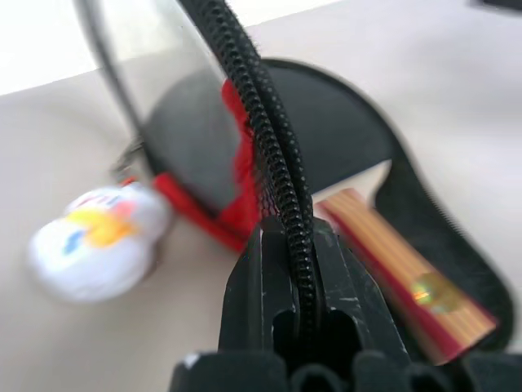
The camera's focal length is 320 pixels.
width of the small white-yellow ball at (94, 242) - 8cm
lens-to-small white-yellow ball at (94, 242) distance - 16cm
